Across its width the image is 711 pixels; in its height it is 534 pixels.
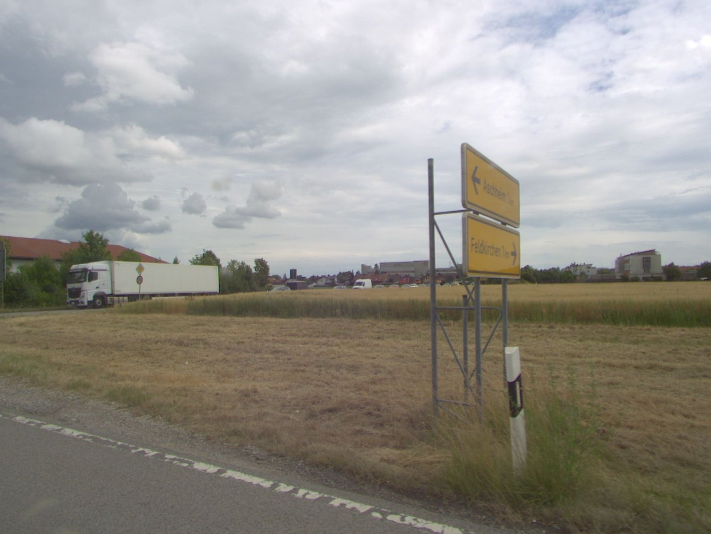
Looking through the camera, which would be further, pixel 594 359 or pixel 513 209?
pixel 594 359

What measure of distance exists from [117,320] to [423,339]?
14558 millimetres

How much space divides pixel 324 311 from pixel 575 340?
38.2 ft

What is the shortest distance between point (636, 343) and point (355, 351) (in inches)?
278

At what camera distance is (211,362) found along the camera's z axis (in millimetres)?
9734

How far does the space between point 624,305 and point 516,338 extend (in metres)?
7.46

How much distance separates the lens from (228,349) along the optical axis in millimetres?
11717

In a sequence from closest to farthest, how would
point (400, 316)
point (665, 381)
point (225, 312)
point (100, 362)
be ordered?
point (665, 381)
point (100, 362)
point (400, 316)
point (225, 312)

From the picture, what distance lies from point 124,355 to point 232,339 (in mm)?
3716

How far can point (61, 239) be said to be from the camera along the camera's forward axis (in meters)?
74.8

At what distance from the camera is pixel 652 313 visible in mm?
17178

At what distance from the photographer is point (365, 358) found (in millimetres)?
10320

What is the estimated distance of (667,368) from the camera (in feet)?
29.1

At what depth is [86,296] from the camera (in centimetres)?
3709

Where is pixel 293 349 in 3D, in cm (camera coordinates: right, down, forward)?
(-156, 200, 1147)

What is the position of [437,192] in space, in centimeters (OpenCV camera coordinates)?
(91, -80, 521)

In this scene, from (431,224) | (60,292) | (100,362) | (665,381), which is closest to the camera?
(431,224)

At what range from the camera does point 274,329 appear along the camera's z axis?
16.2 meters

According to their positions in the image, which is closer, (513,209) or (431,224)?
(431,224)

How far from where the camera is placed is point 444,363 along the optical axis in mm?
9653

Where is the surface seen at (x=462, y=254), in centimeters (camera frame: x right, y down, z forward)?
(97, -11, 423)

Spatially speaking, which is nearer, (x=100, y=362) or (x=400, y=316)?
(x=100, y=362)

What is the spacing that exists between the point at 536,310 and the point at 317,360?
11.9 metres
